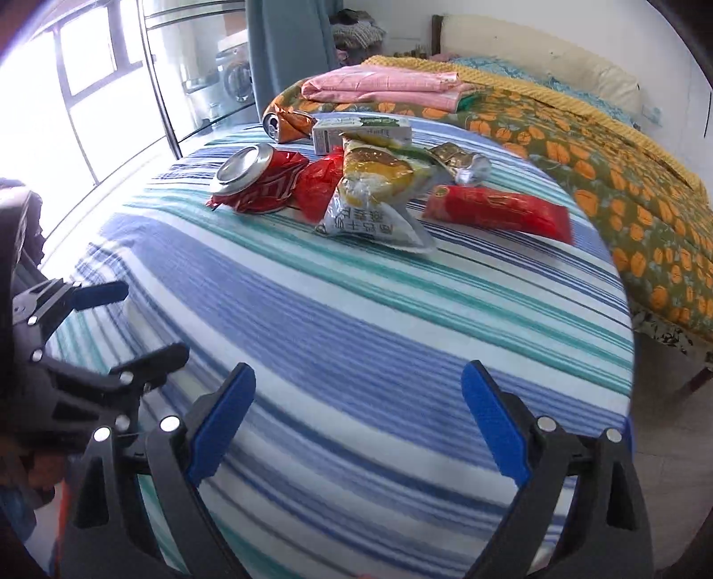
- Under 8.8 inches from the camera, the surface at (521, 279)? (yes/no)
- Yes.
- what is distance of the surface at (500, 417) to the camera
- Around 7.6 centimeters.
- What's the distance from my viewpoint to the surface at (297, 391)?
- Around 13.2 centimeters.
